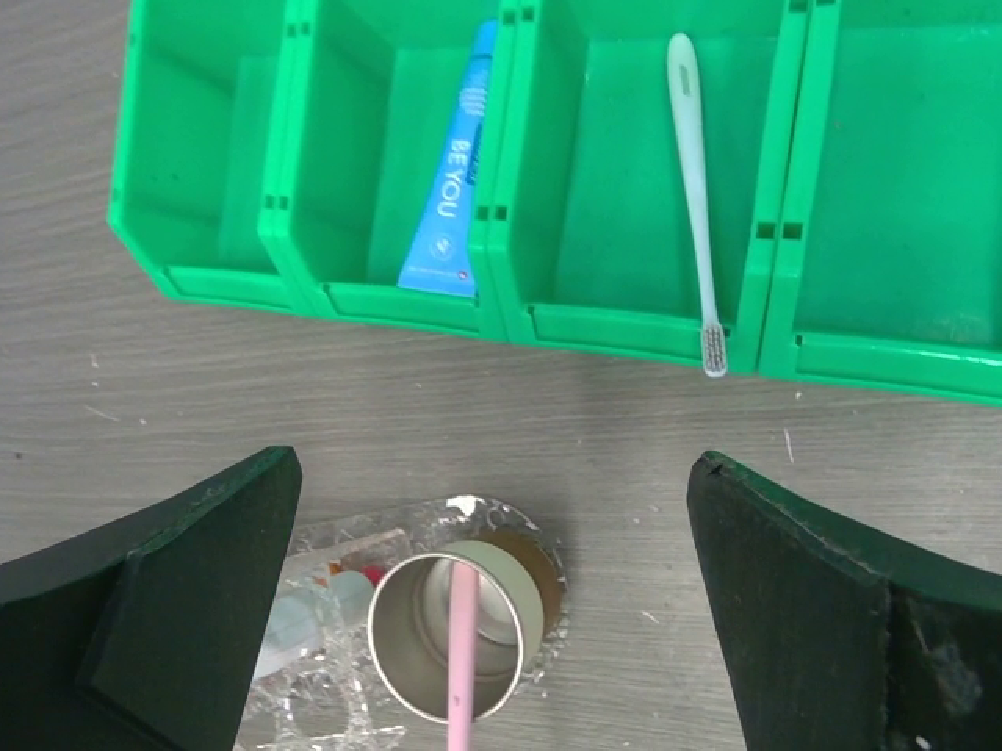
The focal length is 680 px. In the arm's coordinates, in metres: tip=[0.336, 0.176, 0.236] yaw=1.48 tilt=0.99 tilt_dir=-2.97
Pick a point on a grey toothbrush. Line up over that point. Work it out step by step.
Grey toothbrush: pixel (681, 58)
Where the gripper would land: (650, 443)
Error right in the picture ≈ 0.024 m
Error up in the picture ≈ 0.192 m
Picture right, in the arm's axes = (cos(yaw), sin(yaw)) = (cos(1.48), sin(1.48)) = (0.091, 0.996)
Picture up, in the arm's axes = (-sin(yaw), cos(yaw)) = (-0.996, 0.091)
Move = error right × picture right + error up × picture up = 0.024 × (0.091, 0.996) + 0.192 × (-0.996, 0.091) = (-0.189, 0.041) m
Target = tip + move = (0.336, 0.176) + (-0.189, 0.041) = (0.147, 0.217) m
Length of the move = √((-0.189)² + 0.041²) = 0.193 m
Already lined up (within 0.02 m)? 0.193 ≥ 0.02, so no
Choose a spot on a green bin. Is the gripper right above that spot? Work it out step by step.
Green bin: pixel (971, 273)
Where the gripper would land: (650, 443)
Error right in the picture ≈ 0.146 m
Error up in the picture ≈ 0.078 m
Picture right, in the arm's axes = (cos(yaw), sin(yaw)) = (cos(1.48), sin(1.48)) = (0.091, 0.996)
Picture up, in the arm's axes = (-sin(yaw), cos(yaw)) = (-0.996, 0.091)
Move = error right × picture right + error up × picture up = 0.146 × (0.091, 0.996) + 0.078 × (-0.996, 0.091) = (-0.064, 0.153) m
Target = tip + move = (0.336, 0.176) + (-0.064, 0.153) = (0.272, 0.329) m
Length of the move = √((-0.064)² + 0.153²) = 0.166 m
Lined up (within 0.02 m)? 0.166 ≥ 0.02, so no
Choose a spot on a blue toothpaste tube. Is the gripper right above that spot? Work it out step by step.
Blue toothpaste tube: pixel (437, 269)
Where the gripper would land: (650, 443)
Error right in the picture ≈ -0.100 m
Error up in the picture ≈ 0.090 m
Picture right, in the arm's axes = (cos(yaw), sin(yaw)) = (cos(1.48), sin(1.48)) = (0.091, 0.996)
Picture up, in the arm's axes = (-sin(yaw), cos(yaw)) = (-0.996, 0.091)
Move = error right × picture right + error up × picture up = -0.100 × (0.091, 0.996) + 0.090 × (-0.996, 0.091) = (-0.099, -0.091) m
Target = tip + move = (0.336, 0.176) + (-0.099, -0.091) = (0.237, 0.085) m
Length of the move = √((-0.099)² + (-0.091)²) = 0.134 m
Lined up (within 0.02 m)? 0.134 ≥ 0.02, so no
